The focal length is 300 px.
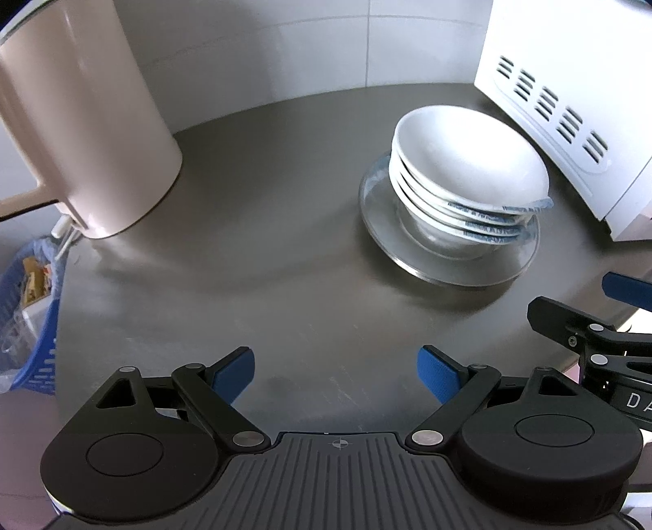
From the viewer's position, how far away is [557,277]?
0.204m

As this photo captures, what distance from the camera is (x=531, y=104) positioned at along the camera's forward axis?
0.256 metres

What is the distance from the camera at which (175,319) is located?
0.196 m

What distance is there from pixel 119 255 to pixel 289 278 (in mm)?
171

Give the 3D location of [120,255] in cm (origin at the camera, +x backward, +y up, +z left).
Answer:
(-22.8, 1.9, 20.1)

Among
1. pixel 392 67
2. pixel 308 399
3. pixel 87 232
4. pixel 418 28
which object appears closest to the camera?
pixel 308 399

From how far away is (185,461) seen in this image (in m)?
0.048

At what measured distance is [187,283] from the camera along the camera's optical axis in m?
0.209

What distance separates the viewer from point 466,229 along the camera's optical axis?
16.6 centimetres

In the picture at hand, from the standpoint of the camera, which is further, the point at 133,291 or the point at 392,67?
the point at 392,67

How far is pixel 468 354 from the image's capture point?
0.179 m

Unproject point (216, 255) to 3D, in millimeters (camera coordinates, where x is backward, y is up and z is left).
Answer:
(-222, 15, 94)

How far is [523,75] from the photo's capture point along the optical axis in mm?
246

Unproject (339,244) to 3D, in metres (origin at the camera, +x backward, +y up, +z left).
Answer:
(-0.223, 0.022, -0.002)

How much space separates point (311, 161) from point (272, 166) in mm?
38

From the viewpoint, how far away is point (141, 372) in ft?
0.577

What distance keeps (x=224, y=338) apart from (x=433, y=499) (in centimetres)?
17.4

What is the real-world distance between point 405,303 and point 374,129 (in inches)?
7.91

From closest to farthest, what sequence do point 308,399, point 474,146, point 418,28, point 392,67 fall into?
point 308,399 < point 474,146 < point 418,28 < point 392,67

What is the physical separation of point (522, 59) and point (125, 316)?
481 mm

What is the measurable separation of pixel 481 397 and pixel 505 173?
6.86 inches

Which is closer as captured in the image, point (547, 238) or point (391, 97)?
point (547, 238)

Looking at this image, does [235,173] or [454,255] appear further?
[235,173]
